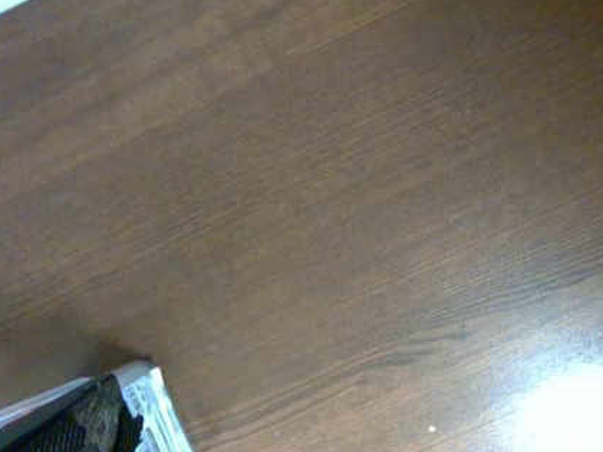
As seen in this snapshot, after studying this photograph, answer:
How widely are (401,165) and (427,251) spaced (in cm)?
7.5

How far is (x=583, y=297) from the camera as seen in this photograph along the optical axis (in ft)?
1.201

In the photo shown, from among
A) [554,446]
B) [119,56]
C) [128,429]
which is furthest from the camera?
[119,56]

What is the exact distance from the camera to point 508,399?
0.373 metres

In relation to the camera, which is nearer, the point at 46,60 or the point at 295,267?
the point at 295,267

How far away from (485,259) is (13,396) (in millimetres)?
422

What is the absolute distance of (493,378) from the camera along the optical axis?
375 millimetres

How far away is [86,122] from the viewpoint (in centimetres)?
42.0

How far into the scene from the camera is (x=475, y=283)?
0.377 metres

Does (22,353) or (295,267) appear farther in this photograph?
(22,353)

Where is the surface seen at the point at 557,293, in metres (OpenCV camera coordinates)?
(0.215, 0.057, 0.369)

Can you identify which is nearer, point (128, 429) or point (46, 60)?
point (128, 429)

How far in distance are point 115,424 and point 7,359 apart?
0.408 m

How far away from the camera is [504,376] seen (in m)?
0.374

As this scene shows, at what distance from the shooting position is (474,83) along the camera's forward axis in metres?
0.380

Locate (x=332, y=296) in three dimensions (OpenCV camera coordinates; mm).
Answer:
(27, 59, 392)

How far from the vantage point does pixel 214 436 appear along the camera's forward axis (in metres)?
0.402

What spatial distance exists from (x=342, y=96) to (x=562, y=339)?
0.903ft

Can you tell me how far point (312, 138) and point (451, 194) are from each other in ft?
0.414

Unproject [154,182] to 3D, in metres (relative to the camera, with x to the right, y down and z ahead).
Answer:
(-0.124, -0.037, 0.412)

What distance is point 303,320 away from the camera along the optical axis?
394mm

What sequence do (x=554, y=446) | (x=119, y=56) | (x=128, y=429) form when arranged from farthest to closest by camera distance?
(x=119, y=56)
(x=554, y=446)
(x=128, y=429)

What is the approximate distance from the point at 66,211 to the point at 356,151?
0.254 meters
